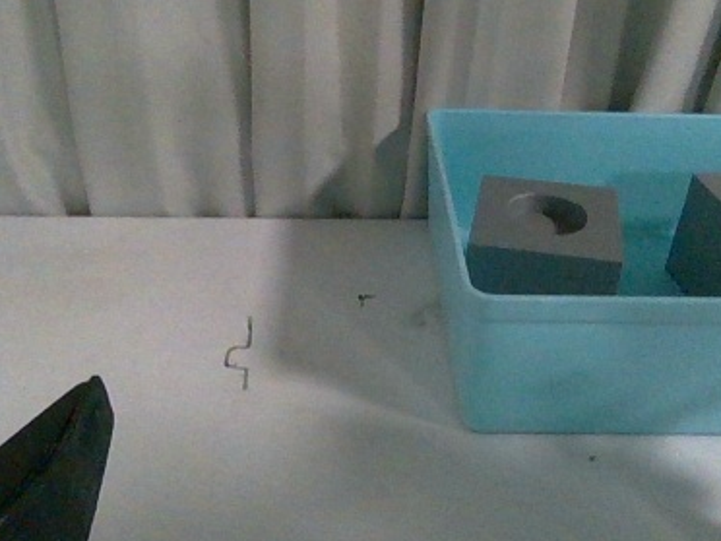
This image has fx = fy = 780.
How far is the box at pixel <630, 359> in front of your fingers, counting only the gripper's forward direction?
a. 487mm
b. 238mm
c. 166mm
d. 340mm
b.
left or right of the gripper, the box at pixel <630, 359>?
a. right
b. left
a.
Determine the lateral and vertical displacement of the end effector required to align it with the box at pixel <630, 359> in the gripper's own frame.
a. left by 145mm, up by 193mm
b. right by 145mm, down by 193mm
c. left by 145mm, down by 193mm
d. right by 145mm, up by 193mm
b.
